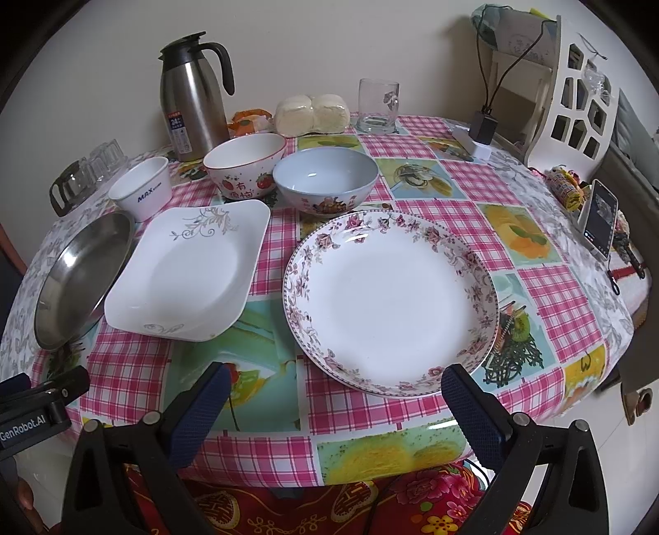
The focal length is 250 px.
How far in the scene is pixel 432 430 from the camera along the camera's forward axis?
5.96 inches

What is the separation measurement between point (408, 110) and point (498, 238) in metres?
0.529

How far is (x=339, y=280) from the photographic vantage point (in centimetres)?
22.2

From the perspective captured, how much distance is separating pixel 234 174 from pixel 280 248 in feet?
0.355

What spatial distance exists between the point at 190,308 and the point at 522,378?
30.8 cm

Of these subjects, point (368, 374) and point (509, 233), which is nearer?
point (368, 374)

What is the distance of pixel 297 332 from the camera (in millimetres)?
171

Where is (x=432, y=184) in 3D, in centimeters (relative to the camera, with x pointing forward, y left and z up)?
(32.9, -14.4, 15.4)

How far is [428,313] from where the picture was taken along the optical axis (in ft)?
0.669

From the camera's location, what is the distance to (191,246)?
9.96 inches

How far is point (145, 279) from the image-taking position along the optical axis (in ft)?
0.732

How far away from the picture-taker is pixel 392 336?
193 mm

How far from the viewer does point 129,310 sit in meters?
0.191

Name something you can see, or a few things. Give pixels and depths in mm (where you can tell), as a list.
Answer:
- floral-rimmed round plate [391, 301]: 211 mm
- steel round plate [82, 280]
- white square plate [185, 276]: 229 mm
- pale blue bowl [325, 179]: 293 mm
- steel thermos [192, 99]: 311 mm
- phone [599, 224]

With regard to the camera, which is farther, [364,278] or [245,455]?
[364,278]

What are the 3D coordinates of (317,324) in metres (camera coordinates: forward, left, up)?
(0.196, 0.013, -0.027)

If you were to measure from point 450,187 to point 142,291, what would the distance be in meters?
0.424

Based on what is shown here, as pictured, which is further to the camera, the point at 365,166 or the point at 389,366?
the point at 365,166
